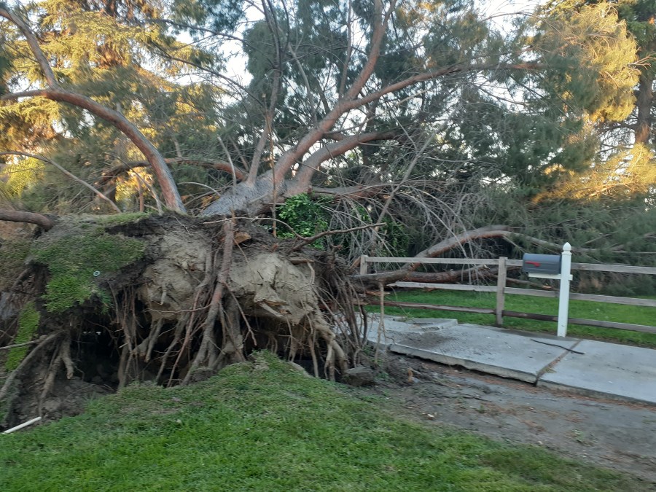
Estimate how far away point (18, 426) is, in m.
4.676
